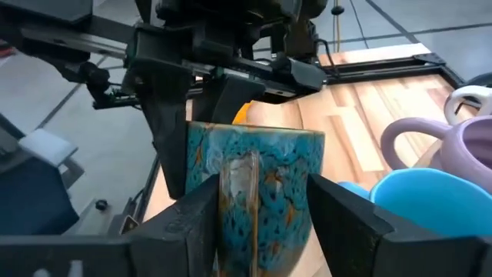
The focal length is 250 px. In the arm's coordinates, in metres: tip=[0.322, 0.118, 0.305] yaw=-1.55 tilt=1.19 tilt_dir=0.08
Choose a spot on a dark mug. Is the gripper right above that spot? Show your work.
Dark mug: at (280, 181)
Going straight down, the gripper lands at: (267, 181)
Error right in the image: about 0.006 m
Error up in the image: about -0.004 m
Image right, in the arm's axes = (cos(yaw), sin(yaw)) = (cos(-1.55), sin(-1.55)) = (0.021, -1.000)
Image up, in the arm's axes = (-sin(yaw), cos(yaw)) = (1.000, 0.021)
Move = error right * image right + error up * image up = 0.006 * (0.021, -1.000) + (-0.004) * (1.000, 0.021) = (-0.004, -0.006) m
Goal = tip + move = (0.322, 0.118) + (-0.004, -0.006) = (0.318, 0.112) m
Distance to move = sqrt((-0.004)^2 + (-0.006)^2) = 0.007 m
Lined up (within 0.02 m)? 0.007 < 0.02, so yes
